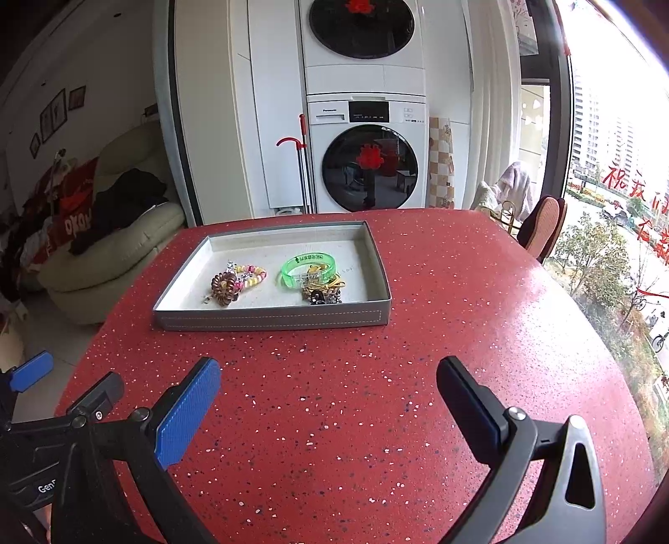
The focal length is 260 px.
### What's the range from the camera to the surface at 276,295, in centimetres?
33.1 cm

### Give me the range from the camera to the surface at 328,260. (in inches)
14.4 in

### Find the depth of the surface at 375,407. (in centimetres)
20.3 cm

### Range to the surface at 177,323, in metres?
0.279 m

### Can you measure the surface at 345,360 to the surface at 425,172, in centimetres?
126.4 cm

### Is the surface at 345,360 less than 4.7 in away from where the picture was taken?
nope

